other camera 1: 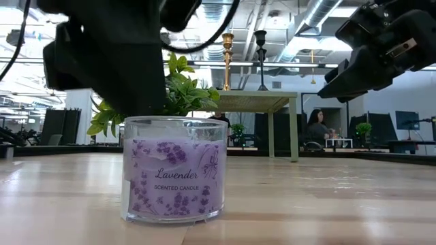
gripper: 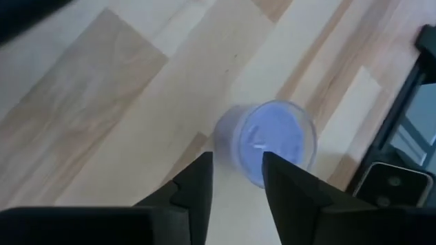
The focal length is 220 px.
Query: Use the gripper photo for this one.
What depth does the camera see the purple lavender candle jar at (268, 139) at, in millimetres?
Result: 137 millimeters or so.
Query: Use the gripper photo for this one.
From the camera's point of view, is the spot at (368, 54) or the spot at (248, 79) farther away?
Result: The farther one is the spot at (368, 54).
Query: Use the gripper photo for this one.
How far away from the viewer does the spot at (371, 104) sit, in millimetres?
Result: The spot at (371, 104) sits about 204 millimeters away.
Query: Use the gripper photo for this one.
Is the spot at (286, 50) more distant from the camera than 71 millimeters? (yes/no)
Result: Yes.
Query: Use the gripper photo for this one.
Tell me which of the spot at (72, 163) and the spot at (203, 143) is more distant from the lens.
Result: The spot at (203, 143), it's more distant.
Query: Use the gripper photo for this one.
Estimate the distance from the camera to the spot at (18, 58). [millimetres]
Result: 115 millimeters.
